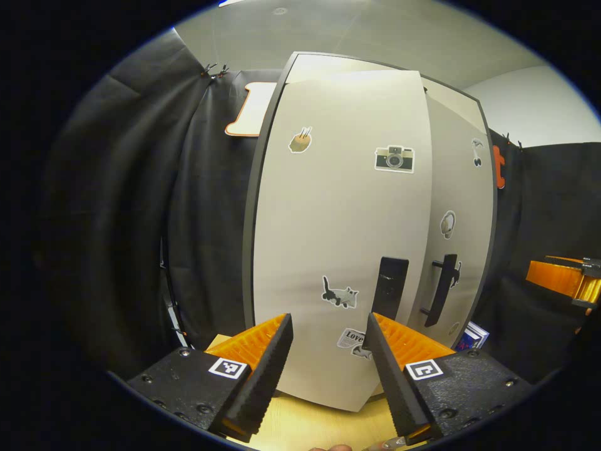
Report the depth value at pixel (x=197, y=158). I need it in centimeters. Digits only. 66.7
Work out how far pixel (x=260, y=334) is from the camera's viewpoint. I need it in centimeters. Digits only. 10.8
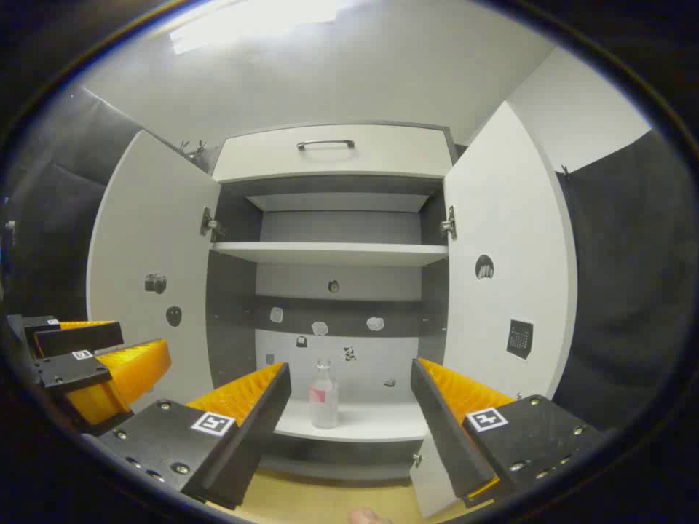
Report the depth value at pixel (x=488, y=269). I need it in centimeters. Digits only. 25.7
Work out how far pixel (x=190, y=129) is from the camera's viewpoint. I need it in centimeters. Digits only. 133.7
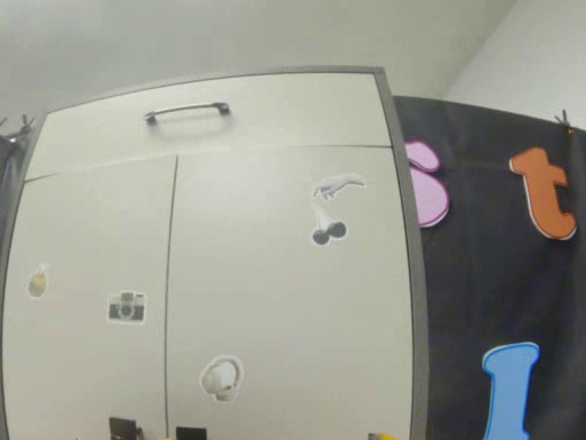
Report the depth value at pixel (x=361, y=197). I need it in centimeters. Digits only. 38.3
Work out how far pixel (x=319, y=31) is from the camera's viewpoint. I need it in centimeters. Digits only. 169.5
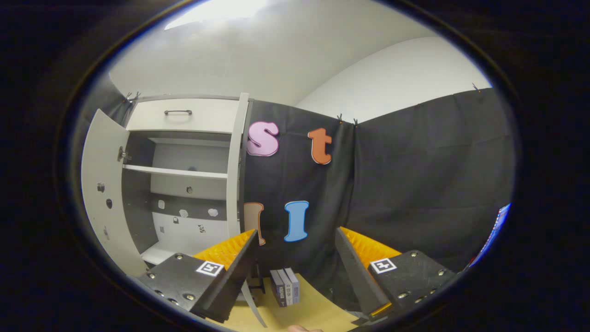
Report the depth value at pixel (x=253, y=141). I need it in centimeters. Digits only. 75.6
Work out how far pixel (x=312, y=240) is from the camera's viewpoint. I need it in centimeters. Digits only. 82.3
